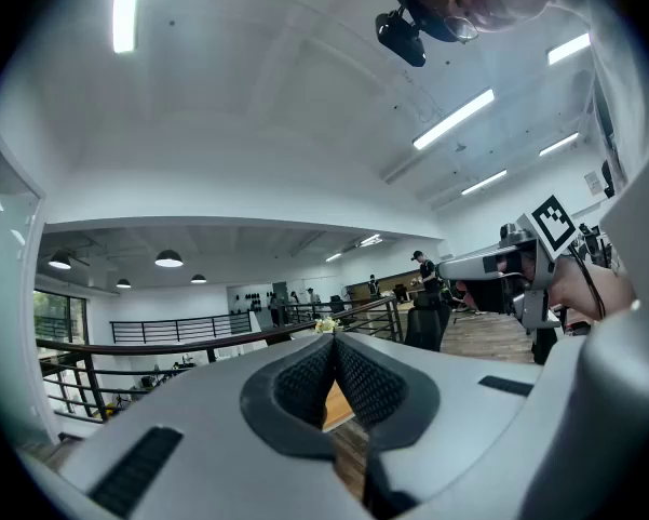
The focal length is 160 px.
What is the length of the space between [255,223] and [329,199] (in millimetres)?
1235

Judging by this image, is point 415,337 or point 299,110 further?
point 299,110

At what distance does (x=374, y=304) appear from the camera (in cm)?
250.4

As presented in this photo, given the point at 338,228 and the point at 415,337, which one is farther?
the point at 338,228

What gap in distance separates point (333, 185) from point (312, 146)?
91.5 cm

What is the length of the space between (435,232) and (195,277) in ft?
28.36

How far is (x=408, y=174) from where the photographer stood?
363.2 centimetres

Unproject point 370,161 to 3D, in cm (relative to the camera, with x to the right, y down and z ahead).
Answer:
(103.1, -220.1, 323.6)

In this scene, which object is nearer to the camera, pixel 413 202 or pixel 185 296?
pixel 413 202

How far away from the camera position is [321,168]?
262.6cm

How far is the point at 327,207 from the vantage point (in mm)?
2429

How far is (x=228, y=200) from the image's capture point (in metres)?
1.66

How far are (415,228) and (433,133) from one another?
2552 millimetres

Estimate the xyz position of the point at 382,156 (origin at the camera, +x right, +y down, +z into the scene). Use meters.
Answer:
(1.271, -2.277, 3.094)

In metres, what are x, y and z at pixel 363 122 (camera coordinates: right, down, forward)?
(0.665, -2.389, 2.288)

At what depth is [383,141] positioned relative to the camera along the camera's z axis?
269.2 centimetres

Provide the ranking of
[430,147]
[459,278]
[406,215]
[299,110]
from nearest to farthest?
[459,278] → [299,110] → [430,147] → [406,215]

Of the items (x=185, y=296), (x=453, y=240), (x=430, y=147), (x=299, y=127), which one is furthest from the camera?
(x=185, y=296)

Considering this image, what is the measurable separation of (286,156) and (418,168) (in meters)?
3.21

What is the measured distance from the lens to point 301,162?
7.946 feet

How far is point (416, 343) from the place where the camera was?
152.2 cm

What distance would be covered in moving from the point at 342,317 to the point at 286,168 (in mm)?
2302

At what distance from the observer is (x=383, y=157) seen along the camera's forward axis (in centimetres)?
312.5
